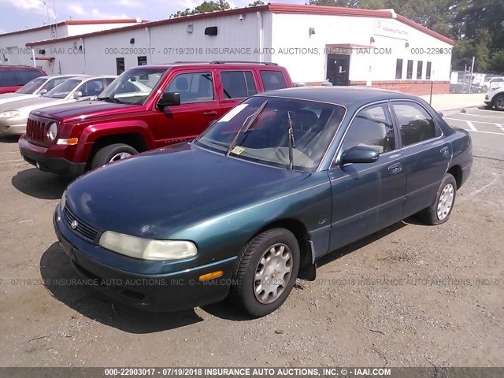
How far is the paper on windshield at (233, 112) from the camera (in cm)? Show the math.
Opposite edges: (222, 121), (244, 103)
Actual size: about 30.2 cm
Size in pixels = sqrt((244 - 222)^2 + (121 - 103)^2) = 28 px
Focal length: about 420 px
Distance = focal length * actual size / size in pixels = 420 * 30.2 / 28 = 453.0 cm
